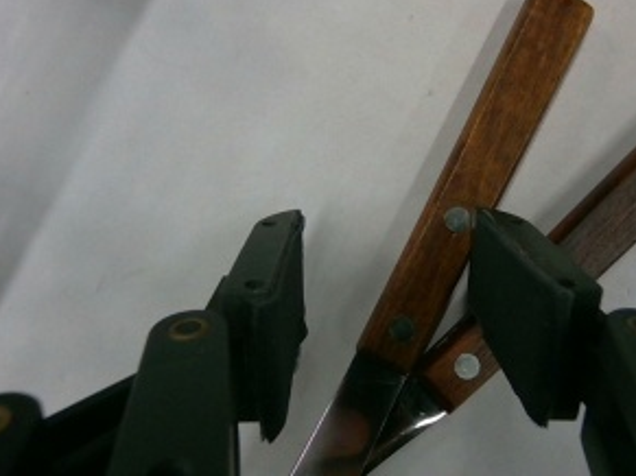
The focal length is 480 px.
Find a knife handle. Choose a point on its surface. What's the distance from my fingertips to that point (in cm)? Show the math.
Where the fingertips would meet: at (389, 245), depth ~ 11.4 cm
Knife handle: at (554, 20), depth ~ 11.1 cm
Ahead = object depth - fingertip depth = 11.1 - 11.4 = -0.3 cm
Right of the fingertips ~ 3.9 cm
Down from the fingertips ~ -5.3 cm
Straight-line distance = sqrt(ahead**2 + right**2 + down**2) = sqrt((-0.3)**2 + 3.9**2 + (-5.3)**2) = 6.6 cm
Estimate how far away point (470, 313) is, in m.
0.111
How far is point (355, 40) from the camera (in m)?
0.122
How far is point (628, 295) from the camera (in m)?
0.116
